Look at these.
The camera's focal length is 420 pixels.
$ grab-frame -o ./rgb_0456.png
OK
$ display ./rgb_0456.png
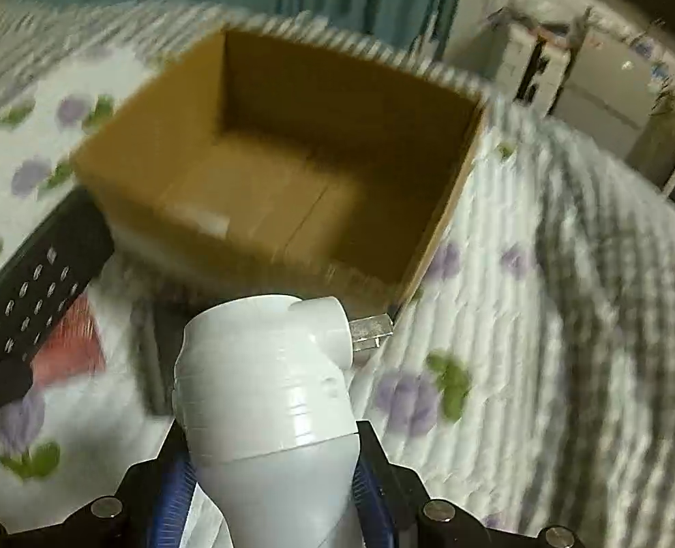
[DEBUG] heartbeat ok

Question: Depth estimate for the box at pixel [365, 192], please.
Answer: 35.9 cm.

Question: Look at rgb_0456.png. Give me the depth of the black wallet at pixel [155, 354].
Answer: 22.9 cm.

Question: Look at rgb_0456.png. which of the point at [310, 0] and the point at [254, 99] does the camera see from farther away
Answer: The point at [310, 0].

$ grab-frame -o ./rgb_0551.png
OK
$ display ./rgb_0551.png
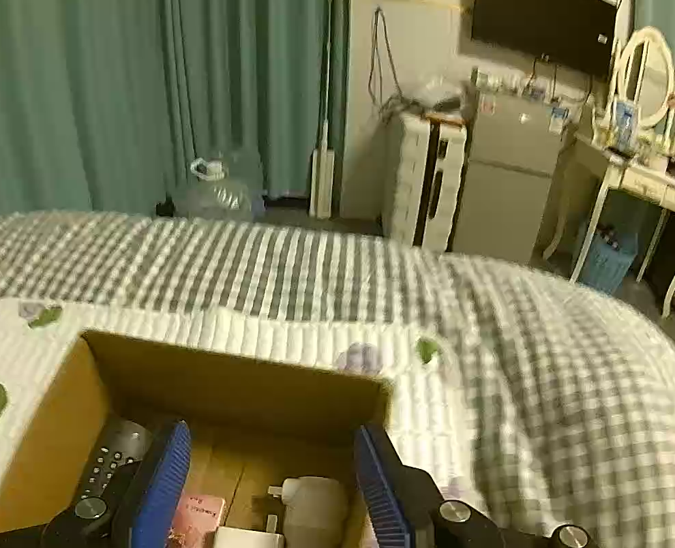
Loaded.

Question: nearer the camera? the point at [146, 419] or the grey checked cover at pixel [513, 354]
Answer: The point at [146, 419].

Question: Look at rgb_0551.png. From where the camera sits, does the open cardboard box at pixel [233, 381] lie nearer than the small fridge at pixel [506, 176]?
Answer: Yep.

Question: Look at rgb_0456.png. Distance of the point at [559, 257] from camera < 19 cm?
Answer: Nope.

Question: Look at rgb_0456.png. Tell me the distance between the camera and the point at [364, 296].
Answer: 19.7 cm.

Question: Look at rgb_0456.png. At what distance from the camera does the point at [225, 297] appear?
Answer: 26.3 cm.

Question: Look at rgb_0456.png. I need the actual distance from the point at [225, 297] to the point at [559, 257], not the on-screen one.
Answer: 27.9 cm.

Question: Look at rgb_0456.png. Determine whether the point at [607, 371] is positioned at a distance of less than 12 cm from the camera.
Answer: Nope.

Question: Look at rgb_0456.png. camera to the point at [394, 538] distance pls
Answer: 6.5 cm.

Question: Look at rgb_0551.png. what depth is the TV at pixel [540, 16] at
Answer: 153.3 cm.

